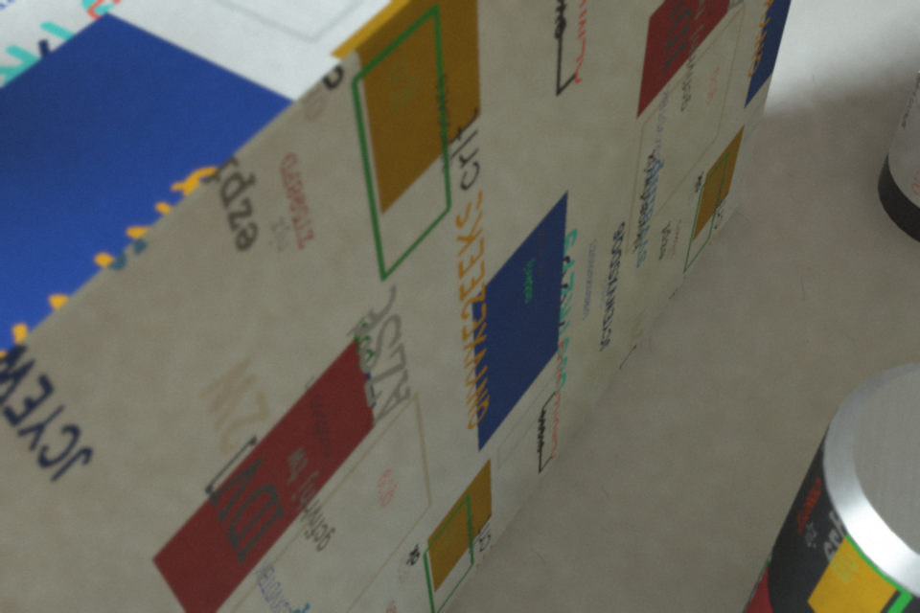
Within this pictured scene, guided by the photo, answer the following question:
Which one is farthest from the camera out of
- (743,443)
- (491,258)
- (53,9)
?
(743,443)

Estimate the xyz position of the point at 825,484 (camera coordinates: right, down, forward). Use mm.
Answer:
(67, 33, 192)

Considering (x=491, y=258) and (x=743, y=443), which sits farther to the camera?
(x=743, y=443)

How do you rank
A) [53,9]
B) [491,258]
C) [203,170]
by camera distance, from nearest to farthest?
[203,170] → [53,9] → [491,258]

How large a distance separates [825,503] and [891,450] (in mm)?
15

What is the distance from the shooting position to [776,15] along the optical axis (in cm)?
32.8

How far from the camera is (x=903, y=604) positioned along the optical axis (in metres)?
0.183

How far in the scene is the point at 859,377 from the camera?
359 mm

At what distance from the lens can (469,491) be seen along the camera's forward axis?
279 mm

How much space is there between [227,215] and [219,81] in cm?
1.9

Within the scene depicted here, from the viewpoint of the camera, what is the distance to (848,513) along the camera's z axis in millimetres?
186

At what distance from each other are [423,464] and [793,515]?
8.1 cm

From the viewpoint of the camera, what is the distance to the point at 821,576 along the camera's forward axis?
7.92 inches

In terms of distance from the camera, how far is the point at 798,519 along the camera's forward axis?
210 mm

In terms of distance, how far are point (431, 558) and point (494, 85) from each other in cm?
14.2

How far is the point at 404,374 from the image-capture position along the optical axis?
0.683ft

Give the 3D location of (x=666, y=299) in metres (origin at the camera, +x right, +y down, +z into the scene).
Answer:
(0.074, -0.003, 0.376)

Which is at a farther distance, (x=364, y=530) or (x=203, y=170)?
(x=364, y=530)

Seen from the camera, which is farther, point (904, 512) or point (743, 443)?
point (743, 443)

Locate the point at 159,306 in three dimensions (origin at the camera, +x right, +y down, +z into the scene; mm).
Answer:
(-38, 0, 133)

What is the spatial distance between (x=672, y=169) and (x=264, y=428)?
176mm

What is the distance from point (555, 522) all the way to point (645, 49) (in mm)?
156

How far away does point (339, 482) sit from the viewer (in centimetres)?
20.5
